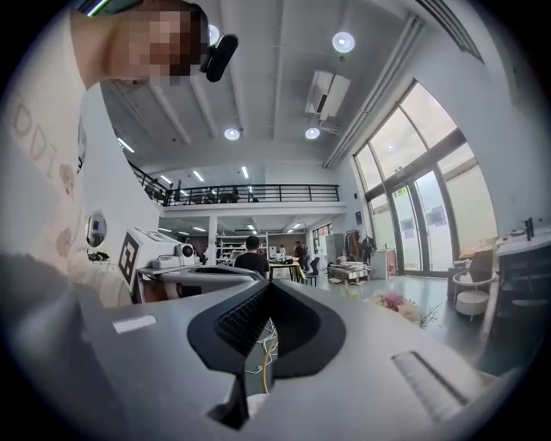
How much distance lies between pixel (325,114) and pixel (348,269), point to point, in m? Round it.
4.65
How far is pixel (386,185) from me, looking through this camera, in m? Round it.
3.06
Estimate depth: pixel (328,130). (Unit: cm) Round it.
402
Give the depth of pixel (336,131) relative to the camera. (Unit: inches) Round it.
159
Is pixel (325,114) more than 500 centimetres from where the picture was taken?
No.
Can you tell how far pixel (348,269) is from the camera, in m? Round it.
3.14
